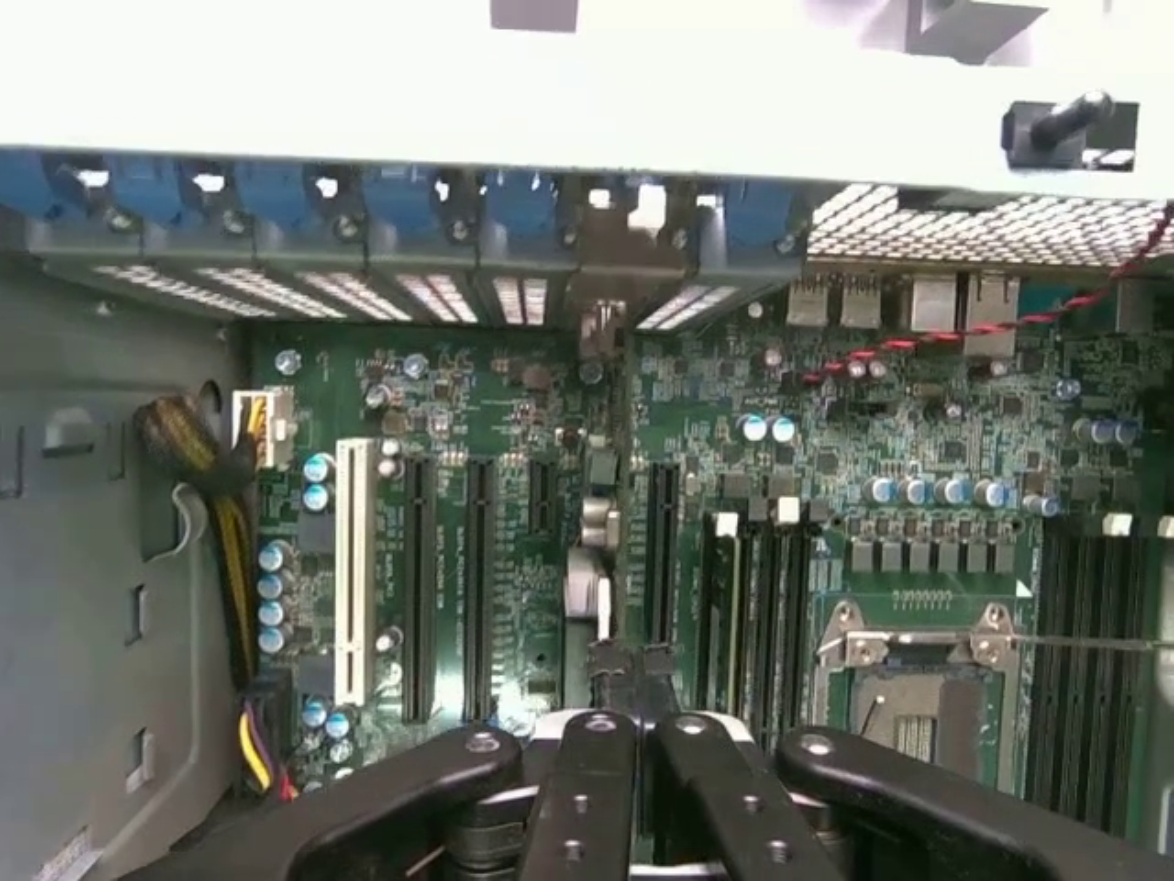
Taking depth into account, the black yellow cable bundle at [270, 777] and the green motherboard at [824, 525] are 0.191 m apart.
